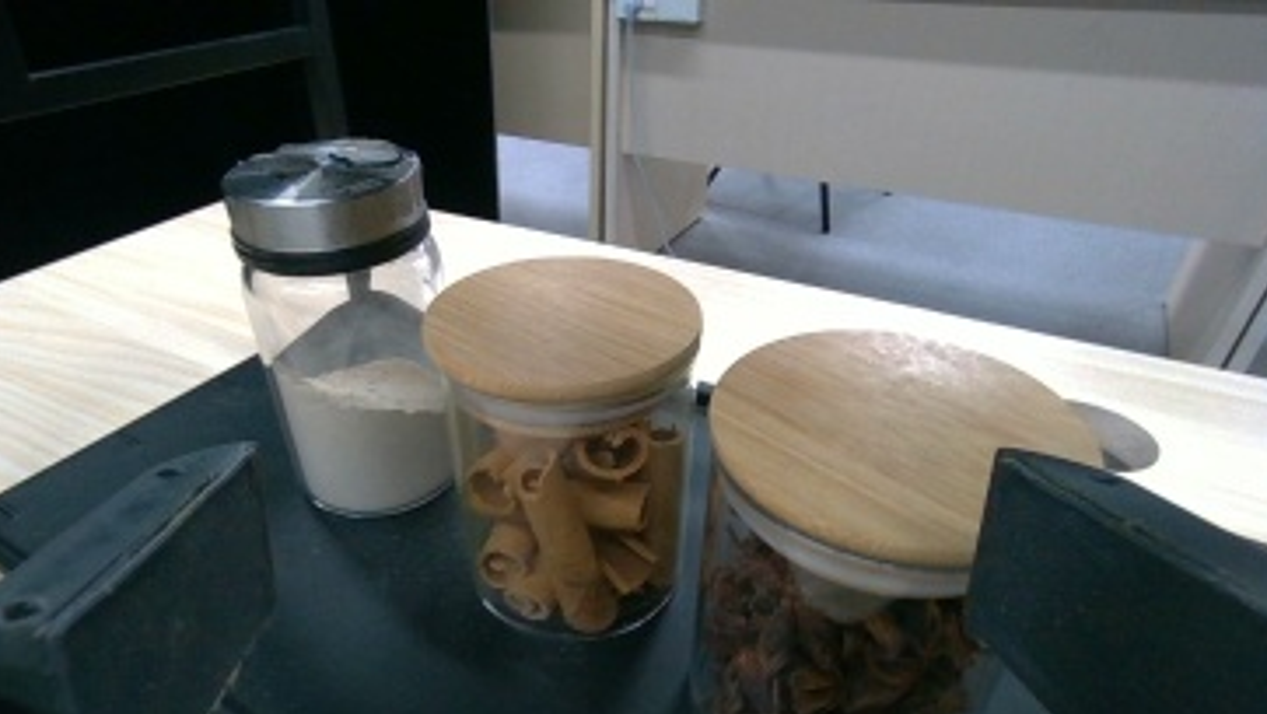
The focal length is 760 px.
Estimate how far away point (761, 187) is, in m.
2.46
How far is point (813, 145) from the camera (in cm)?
150.9
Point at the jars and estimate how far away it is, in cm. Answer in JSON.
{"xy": [575, 435], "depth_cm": 17.0}
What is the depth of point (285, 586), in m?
0.23
